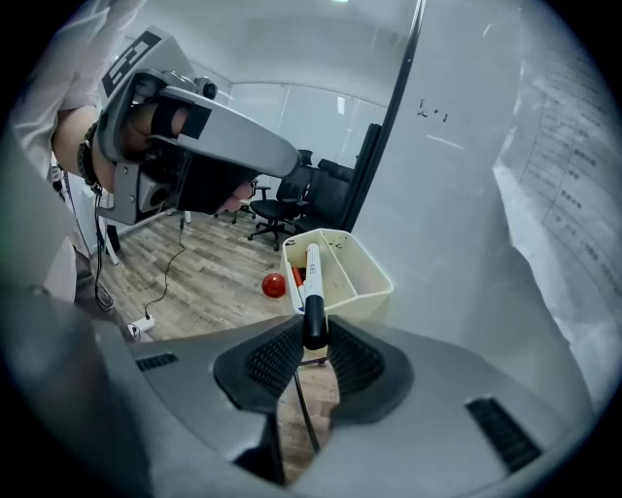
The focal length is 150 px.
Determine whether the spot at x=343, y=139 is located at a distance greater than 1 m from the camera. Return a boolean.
True

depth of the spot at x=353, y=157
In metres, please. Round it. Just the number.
2.2

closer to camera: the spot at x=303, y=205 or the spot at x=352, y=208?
spot at x=352, y=208

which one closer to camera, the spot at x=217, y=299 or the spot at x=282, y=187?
spot at x=217, y=299

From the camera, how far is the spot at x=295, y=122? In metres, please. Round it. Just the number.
2.0

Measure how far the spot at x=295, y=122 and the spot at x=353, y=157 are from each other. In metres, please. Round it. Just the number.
1.1

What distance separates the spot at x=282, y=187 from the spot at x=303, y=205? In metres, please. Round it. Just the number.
0.5

